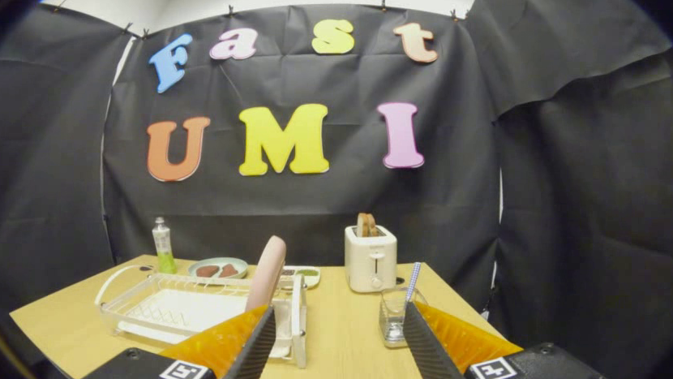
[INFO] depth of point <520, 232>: 32.2 inches
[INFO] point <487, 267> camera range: 39.1 inches
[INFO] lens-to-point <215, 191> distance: 38.0 inches
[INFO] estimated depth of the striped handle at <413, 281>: 18.8 inches
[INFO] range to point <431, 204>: 39.5 inches
